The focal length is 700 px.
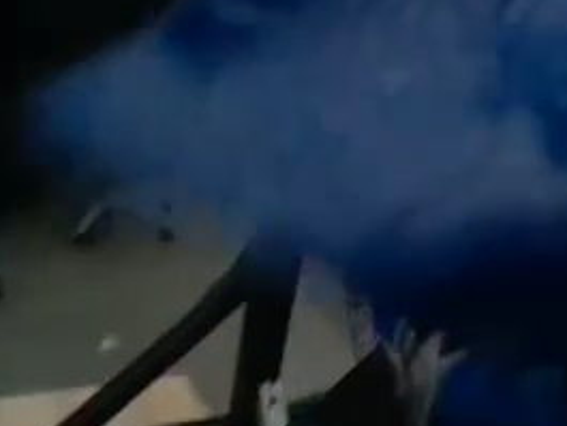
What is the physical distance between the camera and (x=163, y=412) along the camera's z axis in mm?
790

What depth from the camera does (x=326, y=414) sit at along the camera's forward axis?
0.075 m

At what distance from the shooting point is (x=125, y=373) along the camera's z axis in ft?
2.111

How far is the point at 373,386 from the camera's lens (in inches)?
3.17

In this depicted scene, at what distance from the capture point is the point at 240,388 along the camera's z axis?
2.325ft

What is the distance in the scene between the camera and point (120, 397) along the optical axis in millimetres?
641
